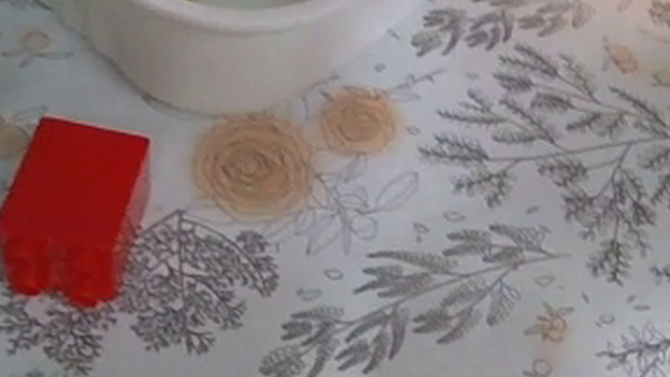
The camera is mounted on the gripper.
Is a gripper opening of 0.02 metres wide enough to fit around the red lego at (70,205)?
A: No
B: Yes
A: No
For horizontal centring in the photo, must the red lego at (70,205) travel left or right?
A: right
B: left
A: right
